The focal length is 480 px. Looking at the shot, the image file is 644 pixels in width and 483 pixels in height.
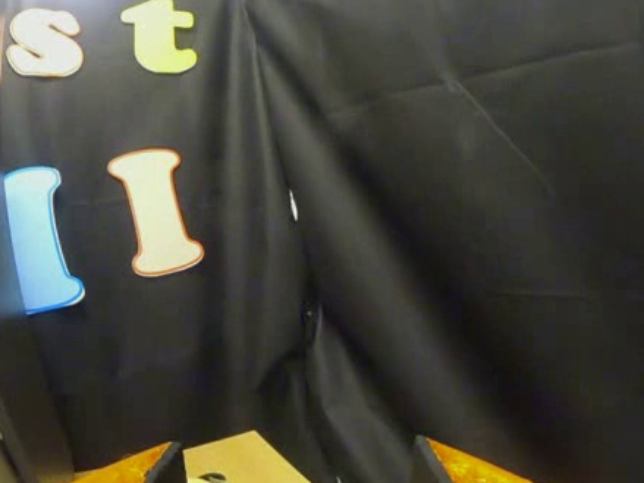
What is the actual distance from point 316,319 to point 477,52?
2.216 feet

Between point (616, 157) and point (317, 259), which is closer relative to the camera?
point (616, 157)

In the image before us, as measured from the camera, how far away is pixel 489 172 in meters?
0.58

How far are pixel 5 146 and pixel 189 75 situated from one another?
46.8cm

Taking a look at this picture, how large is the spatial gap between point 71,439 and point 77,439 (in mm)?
12

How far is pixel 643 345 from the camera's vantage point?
1.438ft

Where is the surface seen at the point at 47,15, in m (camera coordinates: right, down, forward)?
(-0.555, -0.534, 0.734)

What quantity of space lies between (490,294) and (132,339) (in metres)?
0.62

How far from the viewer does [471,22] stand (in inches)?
21.74

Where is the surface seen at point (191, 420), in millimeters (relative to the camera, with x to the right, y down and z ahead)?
(-262, 410, 856)

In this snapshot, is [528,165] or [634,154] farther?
[528,165]

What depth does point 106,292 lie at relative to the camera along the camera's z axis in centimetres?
76.4

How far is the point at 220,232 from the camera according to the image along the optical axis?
943mm

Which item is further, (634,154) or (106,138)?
(106,138)

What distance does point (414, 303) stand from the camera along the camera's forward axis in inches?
29.66

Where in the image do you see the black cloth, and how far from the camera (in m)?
[606, 154], 0.448 m

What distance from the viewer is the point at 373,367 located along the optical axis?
0.86m

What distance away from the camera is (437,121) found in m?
0.63
